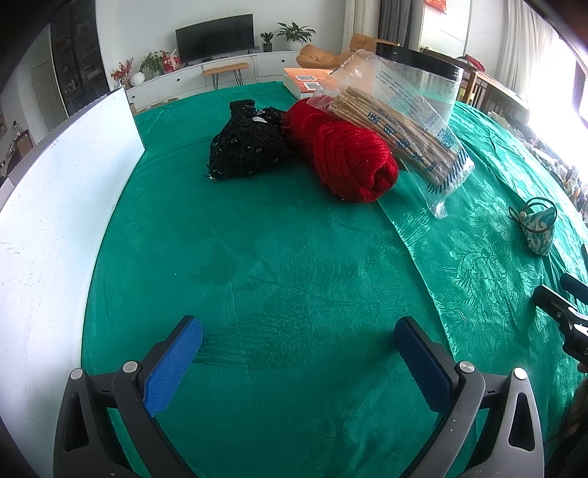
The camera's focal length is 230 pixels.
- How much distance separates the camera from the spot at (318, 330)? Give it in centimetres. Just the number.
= 11.3
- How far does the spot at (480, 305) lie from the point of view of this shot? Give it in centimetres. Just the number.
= 11.7
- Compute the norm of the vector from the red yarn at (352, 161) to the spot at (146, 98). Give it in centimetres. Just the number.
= 301.5
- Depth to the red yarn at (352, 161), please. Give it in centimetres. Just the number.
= 13.0
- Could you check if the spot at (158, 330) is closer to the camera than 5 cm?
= Nope.
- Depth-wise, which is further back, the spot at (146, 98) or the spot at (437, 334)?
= spot at (146, 98)
